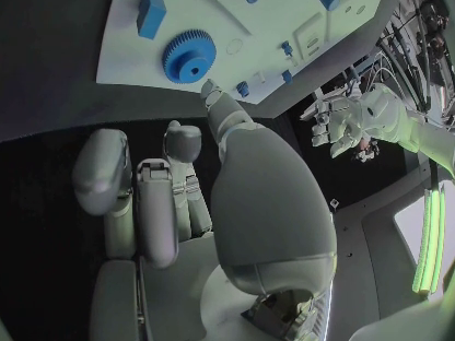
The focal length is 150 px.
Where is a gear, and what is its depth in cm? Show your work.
Position in the image: (189, 57)
Endpoints: (167, 78), (209, 36)
Size in pixels = √((209 − 167)² + (78 − 36)²) = 59 px
True size ≈ 5.6 cm
Depth = focal length × true size ÷ size in pixels = 150 × 5.6 ÷ 59 = 14.2 cm
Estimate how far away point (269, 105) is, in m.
0.509
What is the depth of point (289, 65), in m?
0.275
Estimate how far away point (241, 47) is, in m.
0.178
